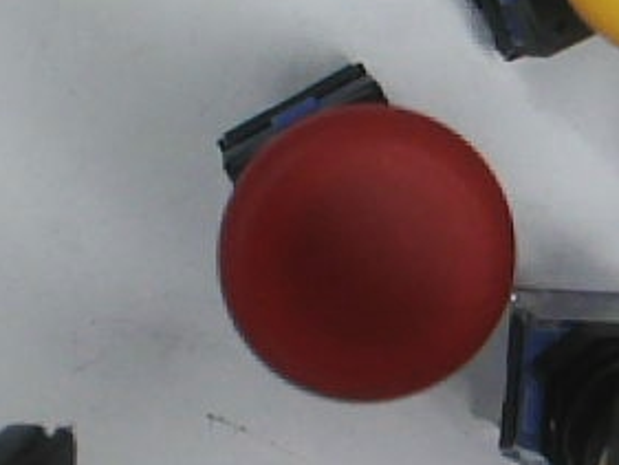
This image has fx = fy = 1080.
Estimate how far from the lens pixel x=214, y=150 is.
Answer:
20.9 cm
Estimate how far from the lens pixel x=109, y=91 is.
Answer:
20.6 cm
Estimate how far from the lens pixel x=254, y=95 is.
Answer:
20.8 cm
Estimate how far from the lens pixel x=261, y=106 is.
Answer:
20.8 cm
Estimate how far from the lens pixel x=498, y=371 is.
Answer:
21.9 cm
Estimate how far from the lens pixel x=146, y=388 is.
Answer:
21.7 cm
